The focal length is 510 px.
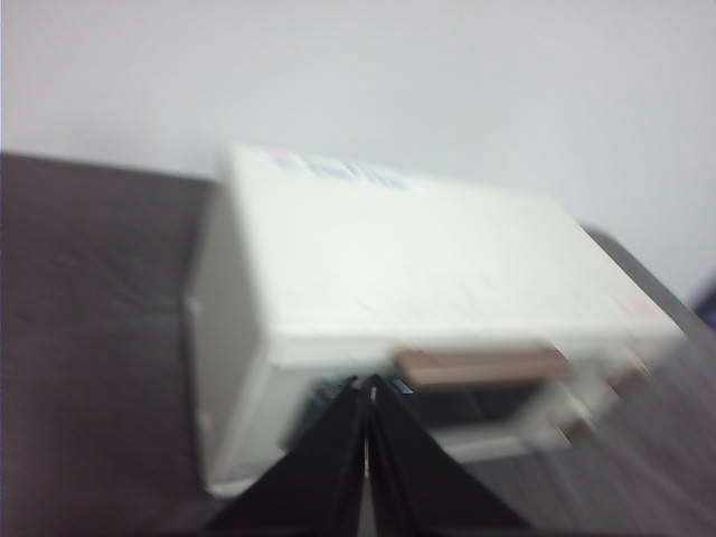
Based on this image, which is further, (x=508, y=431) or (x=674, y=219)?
(x=674, y=219)

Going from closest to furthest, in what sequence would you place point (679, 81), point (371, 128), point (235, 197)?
point (235, 197)
point (371, 128)
point (679, 81)

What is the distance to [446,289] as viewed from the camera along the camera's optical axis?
1.145ft

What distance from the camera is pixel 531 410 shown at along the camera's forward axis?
45.3 cm

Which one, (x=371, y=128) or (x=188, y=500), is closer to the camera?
(x=188, y=500)

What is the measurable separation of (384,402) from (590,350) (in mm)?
341

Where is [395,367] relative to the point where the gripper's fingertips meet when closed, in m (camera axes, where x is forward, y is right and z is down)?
(0.185, 0.017, 0.030)

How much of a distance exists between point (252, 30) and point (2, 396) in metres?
0.460

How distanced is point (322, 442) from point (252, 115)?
650mm

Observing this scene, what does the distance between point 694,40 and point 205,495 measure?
0.963 m

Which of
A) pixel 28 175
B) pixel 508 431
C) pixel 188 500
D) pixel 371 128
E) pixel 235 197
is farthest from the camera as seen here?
pixel 371 128

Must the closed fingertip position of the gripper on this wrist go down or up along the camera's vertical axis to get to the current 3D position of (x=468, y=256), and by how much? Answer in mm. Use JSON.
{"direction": "up", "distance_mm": 39}

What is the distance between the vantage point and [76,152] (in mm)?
638

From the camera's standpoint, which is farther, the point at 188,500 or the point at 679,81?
the point at 679,81

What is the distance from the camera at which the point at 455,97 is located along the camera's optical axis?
75.7 centimetres

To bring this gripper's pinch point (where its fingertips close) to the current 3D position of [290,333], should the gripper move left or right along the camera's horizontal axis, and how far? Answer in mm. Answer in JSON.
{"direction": "left", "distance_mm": 41}

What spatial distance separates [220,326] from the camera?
0.358 meters

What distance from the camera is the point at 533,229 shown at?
47.8cm

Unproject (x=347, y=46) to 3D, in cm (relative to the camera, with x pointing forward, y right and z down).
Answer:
(65.2, -2.5, -28.5)

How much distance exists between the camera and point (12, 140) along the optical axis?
0.604 m

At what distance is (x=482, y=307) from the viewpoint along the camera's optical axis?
0.348 meters

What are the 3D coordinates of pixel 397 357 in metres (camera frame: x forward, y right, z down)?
(0.304, 0.019, 0.053)

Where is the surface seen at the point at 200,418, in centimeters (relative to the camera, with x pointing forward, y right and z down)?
(39.3, -12.8, 11.6)

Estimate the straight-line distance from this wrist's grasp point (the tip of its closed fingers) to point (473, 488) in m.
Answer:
0.051

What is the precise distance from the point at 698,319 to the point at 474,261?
78.7 cm

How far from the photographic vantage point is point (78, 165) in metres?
0.645

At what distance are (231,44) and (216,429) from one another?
461 millimetres
